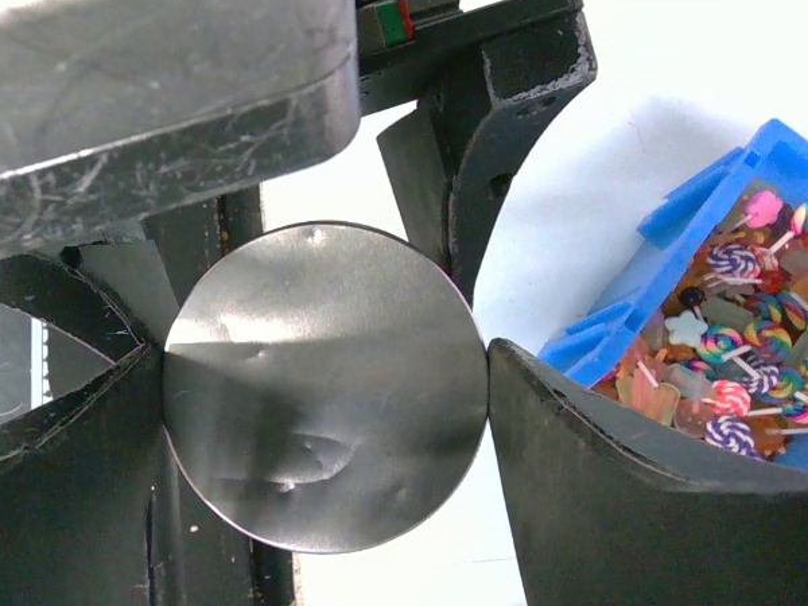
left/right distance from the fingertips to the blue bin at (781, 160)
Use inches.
right by 11.1 inches
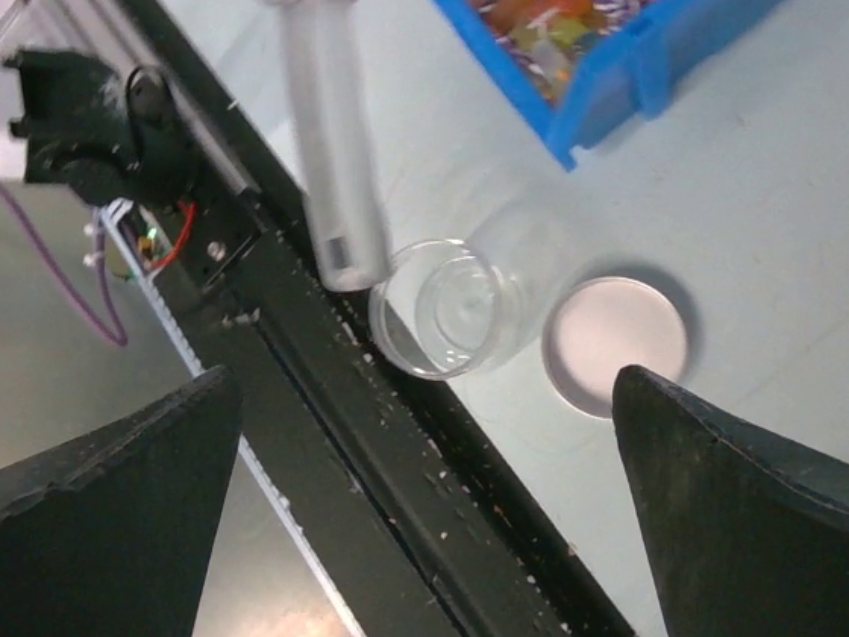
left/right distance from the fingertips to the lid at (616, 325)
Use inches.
right by 4.6 inches
